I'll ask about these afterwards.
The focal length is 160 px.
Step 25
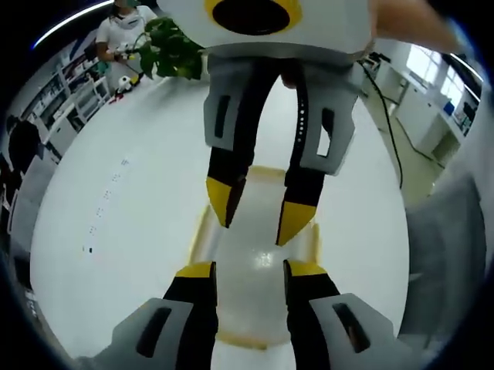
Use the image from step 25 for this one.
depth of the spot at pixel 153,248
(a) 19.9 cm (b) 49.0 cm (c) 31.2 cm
(a) 19.9 cm
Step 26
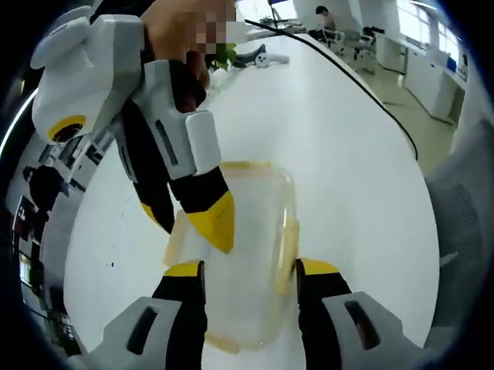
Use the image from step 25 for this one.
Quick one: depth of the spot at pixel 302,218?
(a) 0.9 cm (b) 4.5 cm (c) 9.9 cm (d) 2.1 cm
(c) 9.9 cm
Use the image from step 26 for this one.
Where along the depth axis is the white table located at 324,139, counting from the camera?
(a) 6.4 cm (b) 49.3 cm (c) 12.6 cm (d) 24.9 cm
(d) 24.9 cm
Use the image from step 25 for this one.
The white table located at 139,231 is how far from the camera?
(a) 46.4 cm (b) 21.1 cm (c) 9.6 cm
(b) 21.1 cm
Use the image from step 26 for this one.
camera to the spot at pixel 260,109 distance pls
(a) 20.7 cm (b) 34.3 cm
(b) 34.3 cm
